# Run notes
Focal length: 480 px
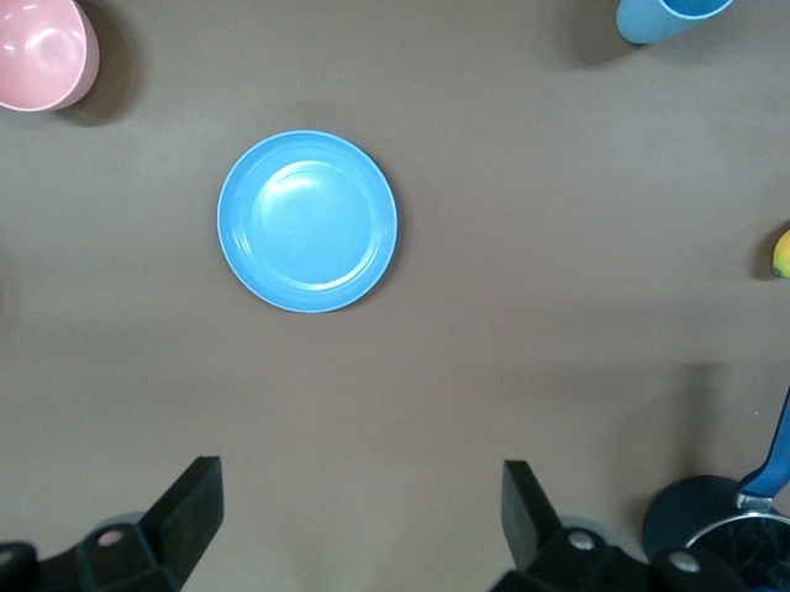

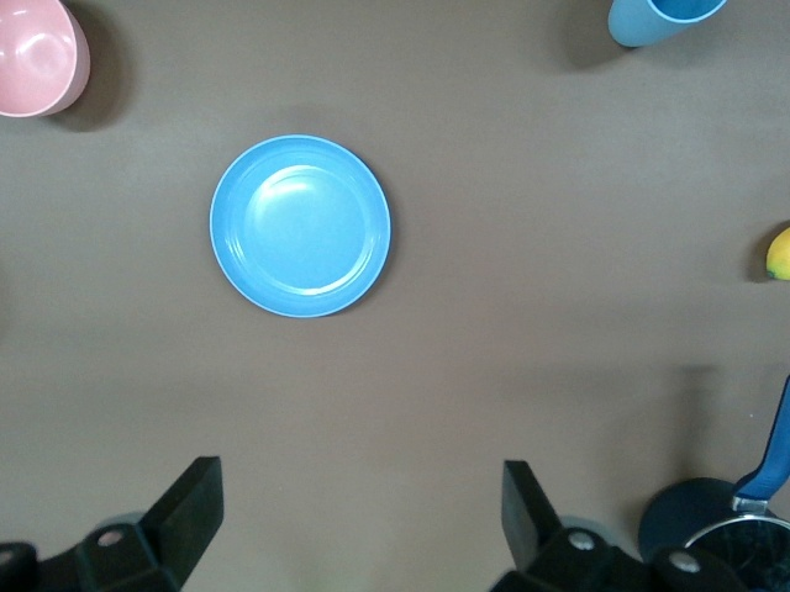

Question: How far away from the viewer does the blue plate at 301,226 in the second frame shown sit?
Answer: Roughly 54.3 centimeters.

